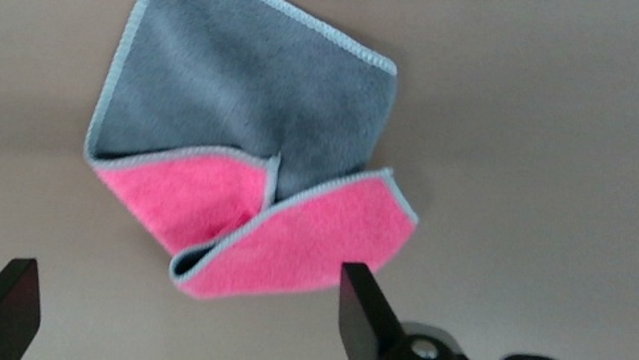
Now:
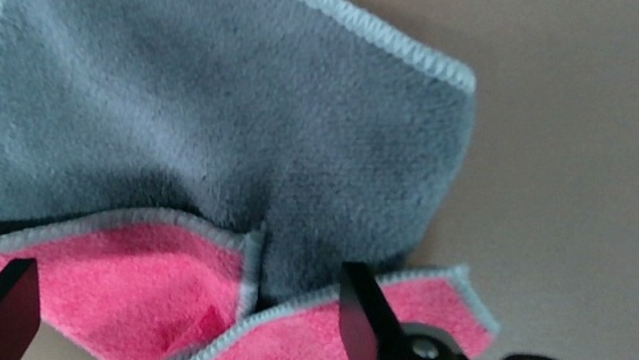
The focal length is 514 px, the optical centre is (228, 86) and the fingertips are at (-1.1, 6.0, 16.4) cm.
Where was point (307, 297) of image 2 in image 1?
[305, 193]
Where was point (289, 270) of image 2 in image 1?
[294, 179]
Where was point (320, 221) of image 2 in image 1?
[312, 148]
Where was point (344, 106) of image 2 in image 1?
[326, 82]
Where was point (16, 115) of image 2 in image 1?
[138, 86]
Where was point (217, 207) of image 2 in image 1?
[253, 143]
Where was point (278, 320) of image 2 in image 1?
[287, 210]
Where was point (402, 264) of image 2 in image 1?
[358, 169]
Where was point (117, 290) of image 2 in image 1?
[186, 199]
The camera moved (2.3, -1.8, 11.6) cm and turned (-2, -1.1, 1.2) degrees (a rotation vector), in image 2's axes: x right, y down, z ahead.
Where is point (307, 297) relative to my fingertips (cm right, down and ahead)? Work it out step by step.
In image 1: (305, 193)
Lens distortion: small
With the camera's turn undone = (305, 193) rotated by (2, 1.1, -1.2) degrees = (317, 173)
Disparity in y = 173 - 297 = -124 px
Pixels from centre = 173 - 86 = 87 px
Depth = (focal length * move down - pixels from centre * move ahead) / disparity = (514 * (-1.8) - 87 * 11.6) / (-124) = (-925.2 - 1009.2) / (-124) = -1934.4 / (-124) = 15.6 cm
Right of the camera = (x - centre x) * depth / focal length = (307 - 228) * 15.6 / 514 = 2.4 cm
Down from the camera = (y - centre y) * depth / focal length = (297 - 86) * 15.6 / 514 = 6.4 cm
Offset = (right, down, depth) - fingertips = (2.4, 6.4, 15.6) - (-1.1, 6.0, 16.4) = (3.5, 0.4, -0.8) cm
Would closing now pinch that exact spot? maybe
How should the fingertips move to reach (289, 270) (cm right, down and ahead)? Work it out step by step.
In image 1: (294, 179)
Lens distortion: small
With the camera's turn undone = (294, 179) rotated by (2, 1.1, -1.2) degrees = (305, 159)
Disparity in y = 159 - 270 = -111 px
Pixels from centre = 159 - 86 = 73 px
Depth = (focal length * move down - pixels from centre * move ahead) / disparity = (514 * (-1.8) - 73 * 11.6) / (-111) = (-925.2 - 846.8) / (-111) = -1772 / (-111) = 16.0 cm
Right of the camera = (x - centre x) * depth / focal length = (289 - 228) * 16.0 / 514 = 1.9 cm
Down from the camera = (y - centre y) * depth / focal length = (270 - 86) * 16.0 / 514 = 5.7 cm
Offset = (right, down, depth) - fingertips = (1.9, 5.7, 16.0) - (-1.1, 6.0, 16.4) = (3.0, -0.3, -0.4) cm
Would closing now pinch that exact spot? maybe
